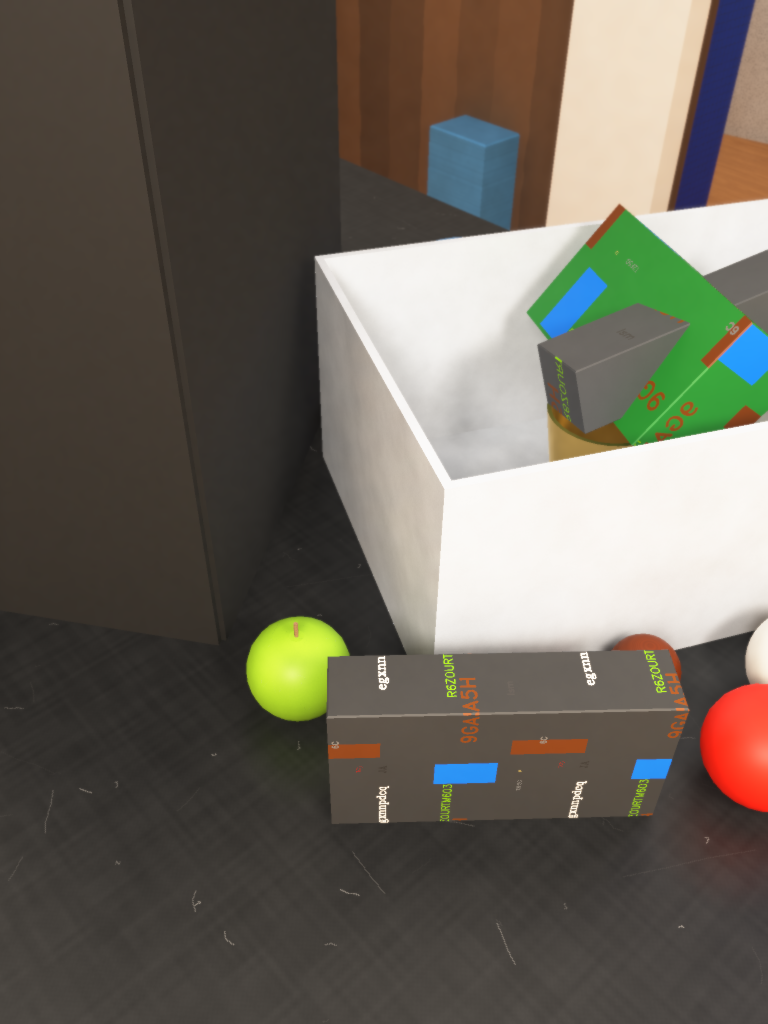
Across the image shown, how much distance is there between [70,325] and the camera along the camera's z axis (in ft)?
1.513

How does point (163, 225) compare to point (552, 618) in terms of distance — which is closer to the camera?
point (163, 225)

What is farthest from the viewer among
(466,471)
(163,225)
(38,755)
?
(466,471)

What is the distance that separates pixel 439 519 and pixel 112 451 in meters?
0.183

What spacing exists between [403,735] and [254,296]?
27.4 centimetres

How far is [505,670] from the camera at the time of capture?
0.466m

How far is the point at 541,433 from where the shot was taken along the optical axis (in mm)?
771

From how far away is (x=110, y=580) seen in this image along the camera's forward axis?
57.9 centimetres

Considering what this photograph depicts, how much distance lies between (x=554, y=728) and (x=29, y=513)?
324mm

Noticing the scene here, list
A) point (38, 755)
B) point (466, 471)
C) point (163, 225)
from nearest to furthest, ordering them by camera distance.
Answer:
point (163, 225), point (38, 755), point (466, 471)

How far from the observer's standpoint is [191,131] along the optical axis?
0.437 metres

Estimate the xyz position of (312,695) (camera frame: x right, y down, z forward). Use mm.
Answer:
(-40, 102, 524)

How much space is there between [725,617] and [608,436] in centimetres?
17.2

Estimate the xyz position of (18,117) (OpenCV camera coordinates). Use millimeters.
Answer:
(-154, -166, 397)

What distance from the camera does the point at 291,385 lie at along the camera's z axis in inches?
26.61

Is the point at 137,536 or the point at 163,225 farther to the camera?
the point at 137,536

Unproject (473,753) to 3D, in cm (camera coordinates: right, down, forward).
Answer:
(4.4, 11.9, 46.7)

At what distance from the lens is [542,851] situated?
0.494 meters

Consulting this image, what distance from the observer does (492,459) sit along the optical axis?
2.442 feet

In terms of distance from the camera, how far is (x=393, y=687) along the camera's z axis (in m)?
0.457

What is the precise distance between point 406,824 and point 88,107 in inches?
14.88

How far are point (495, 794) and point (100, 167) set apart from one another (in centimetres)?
35.6

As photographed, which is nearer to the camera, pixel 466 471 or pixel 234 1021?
pixel 234 1021
